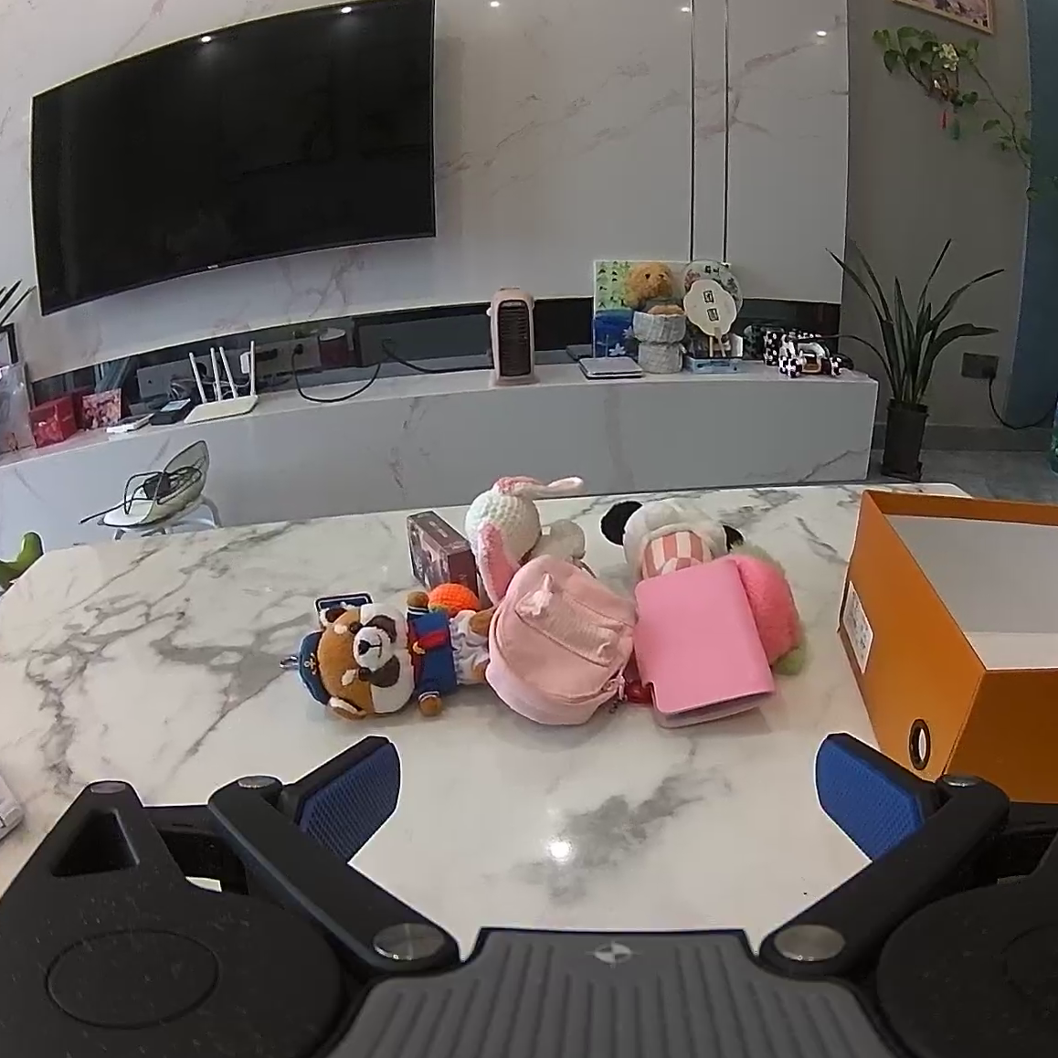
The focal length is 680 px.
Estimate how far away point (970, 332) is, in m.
1.548
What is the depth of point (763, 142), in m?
1.640
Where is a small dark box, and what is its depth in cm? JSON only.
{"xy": [439, 547], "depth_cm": 50.7}
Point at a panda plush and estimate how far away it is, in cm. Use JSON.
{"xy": [668, 534], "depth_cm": 51.1}
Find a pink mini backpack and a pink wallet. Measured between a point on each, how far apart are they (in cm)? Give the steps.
Pink mini backpack: pixel (563, 643), depth ≈ 41.4 cm
Pink wallet: pixel (700, 652), depth ≈ 41.8 cm
Difference across the image ≈ 8.4 cm
Depth difference = 41.8 − 41.4 = 0.4 cm
Distance = √(difference across the image² + depth difference²) = √(8.4² + 0.4²) = 8.4 cm
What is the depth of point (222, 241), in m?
1.414
